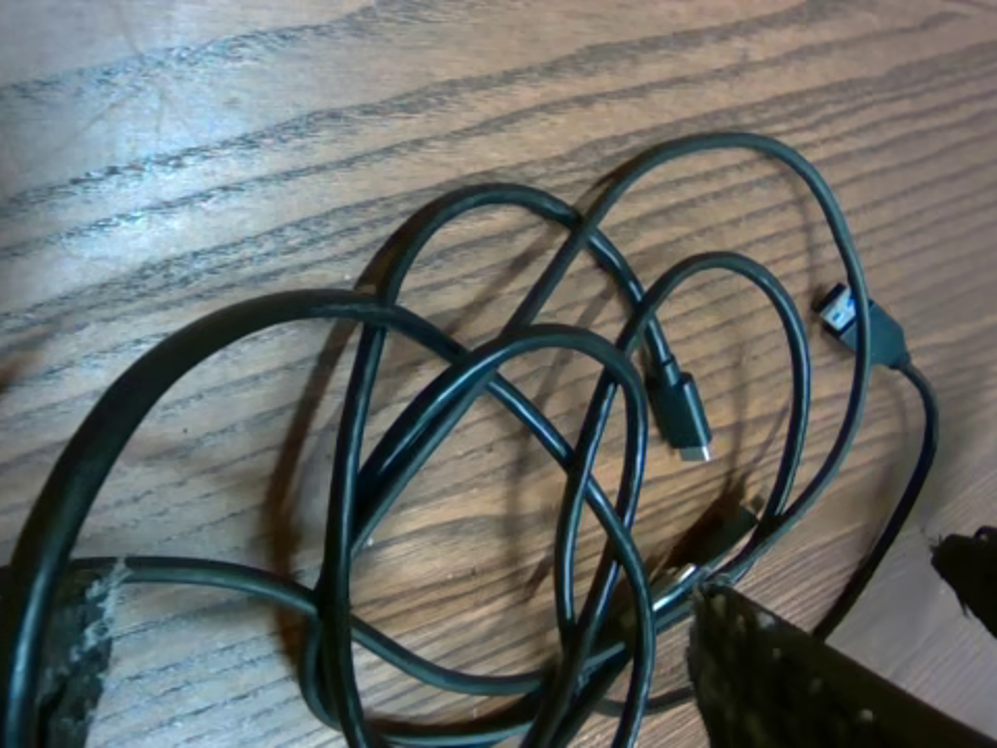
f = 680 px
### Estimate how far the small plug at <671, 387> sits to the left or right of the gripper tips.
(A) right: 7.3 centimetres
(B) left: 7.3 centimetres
(A) right: 7.3 centimetres

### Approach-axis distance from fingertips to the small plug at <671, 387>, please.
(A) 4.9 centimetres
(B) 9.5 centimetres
(B) 9.5 centimetres

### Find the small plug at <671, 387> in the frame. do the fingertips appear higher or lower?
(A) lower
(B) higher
(A) lower

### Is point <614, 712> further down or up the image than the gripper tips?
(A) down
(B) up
(A) down

